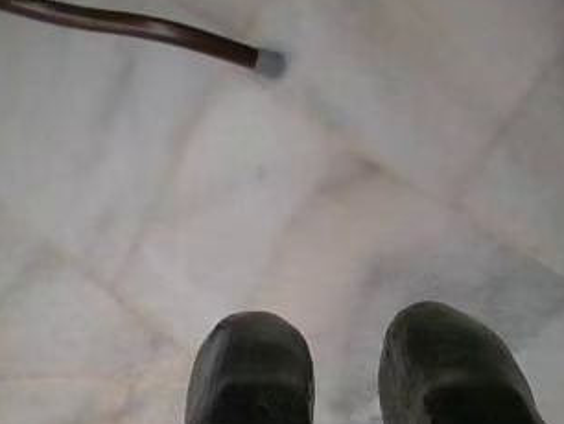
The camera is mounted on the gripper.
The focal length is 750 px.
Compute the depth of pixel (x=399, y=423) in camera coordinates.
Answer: 80 millimetres
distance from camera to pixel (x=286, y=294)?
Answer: 690 millimetres
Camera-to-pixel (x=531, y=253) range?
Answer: 627 millimetres
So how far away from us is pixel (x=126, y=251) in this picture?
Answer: 760 millimetres
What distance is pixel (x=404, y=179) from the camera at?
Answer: 677 millimetres
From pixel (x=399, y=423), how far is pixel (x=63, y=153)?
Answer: 785 millimetres
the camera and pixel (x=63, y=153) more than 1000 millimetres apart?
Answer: No
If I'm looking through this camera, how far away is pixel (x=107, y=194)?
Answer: 785 millimetres
